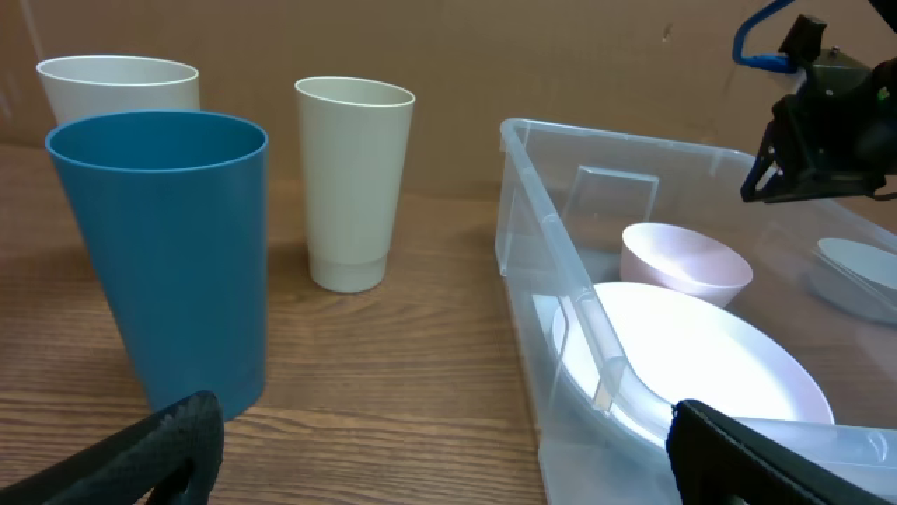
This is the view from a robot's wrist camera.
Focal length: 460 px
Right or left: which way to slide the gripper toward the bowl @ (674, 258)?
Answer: right
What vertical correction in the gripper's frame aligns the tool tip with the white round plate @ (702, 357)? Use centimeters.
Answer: down 15.4 cm
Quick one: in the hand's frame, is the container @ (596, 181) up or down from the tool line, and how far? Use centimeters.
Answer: down 7.4 cm
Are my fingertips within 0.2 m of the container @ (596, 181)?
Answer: no
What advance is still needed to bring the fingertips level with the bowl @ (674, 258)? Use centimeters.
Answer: approx. 33.1 cm
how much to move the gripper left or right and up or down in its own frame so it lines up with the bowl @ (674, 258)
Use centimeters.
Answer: right 22.2 cm, then down 13.0 cm
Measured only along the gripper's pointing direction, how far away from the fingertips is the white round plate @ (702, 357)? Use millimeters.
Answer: approx. 210 mm
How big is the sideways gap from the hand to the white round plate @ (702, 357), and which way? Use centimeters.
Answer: right 19.6 cm
